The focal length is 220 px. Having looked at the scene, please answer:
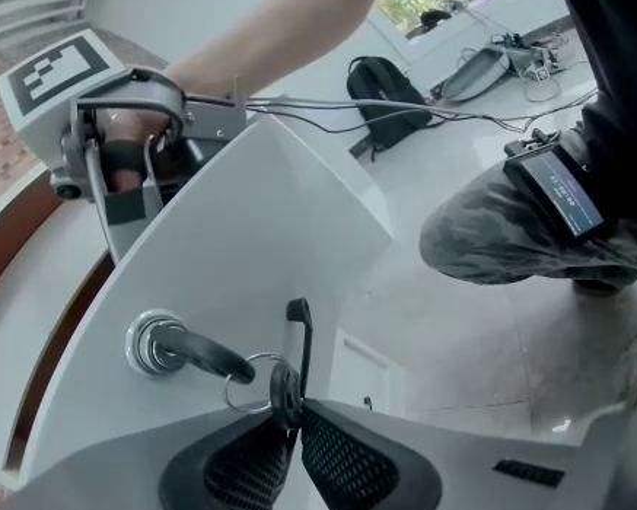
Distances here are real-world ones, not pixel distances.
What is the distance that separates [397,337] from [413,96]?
53.00 inches

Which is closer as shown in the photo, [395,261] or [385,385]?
[385,385]

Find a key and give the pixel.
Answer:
[283,386]

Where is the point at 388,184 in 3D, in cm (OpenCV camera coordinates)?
(37.1, -37.9, 115.8)

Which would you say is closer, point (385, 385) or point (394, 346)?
point (385, 385)

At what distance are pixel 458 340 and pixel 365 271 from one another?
1.514 feet

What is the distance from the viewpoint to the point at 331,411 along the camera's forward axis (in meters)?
0.079

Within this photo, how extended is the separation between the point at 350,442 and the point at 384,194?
1.179 meters

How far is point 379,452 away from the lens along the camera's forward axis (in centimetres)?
5.1

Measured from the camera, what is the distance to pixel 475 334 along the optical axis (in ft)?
1.508

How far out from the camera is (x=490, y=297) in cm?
48.5

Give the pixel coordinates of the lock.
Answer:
[158, 346]

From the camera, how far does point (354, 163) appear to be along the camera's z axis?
1005 mm

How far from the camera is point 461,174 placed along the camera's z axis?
2.650 feet

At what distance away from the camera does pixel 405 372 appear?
521 mm

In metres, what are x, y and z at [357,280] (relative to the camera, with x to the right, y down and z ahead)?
(0.160, 0.101, 0.888)

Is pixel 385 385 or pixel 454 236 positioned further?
pixel 385 385

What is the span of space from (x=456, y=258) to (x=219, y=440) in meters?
0.339

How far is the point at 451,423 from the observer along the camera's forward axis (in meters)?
0.367
